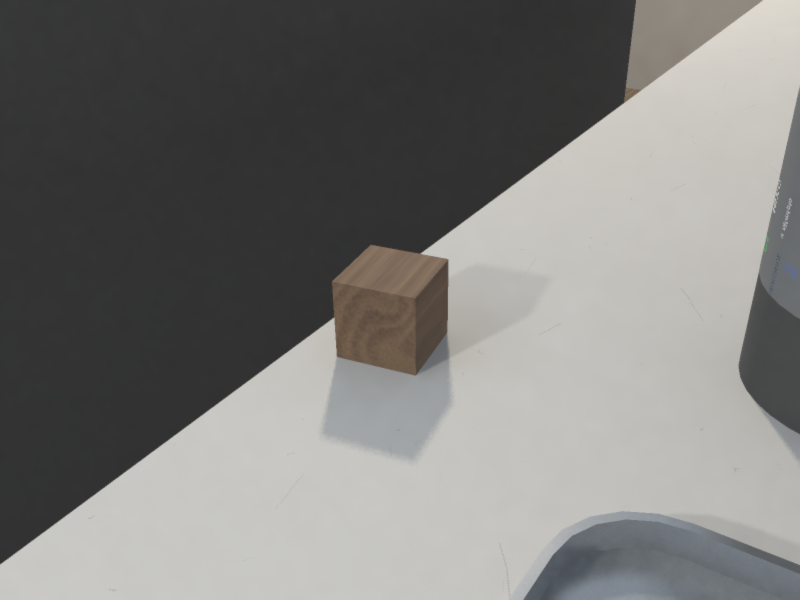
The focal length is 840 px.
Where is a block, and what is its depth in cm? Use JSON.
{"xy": [391, 308], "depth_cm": 30.4}
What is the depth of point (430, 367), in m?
0.319
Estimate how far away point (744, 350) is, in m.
0.307
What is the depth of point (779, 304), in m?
0.277
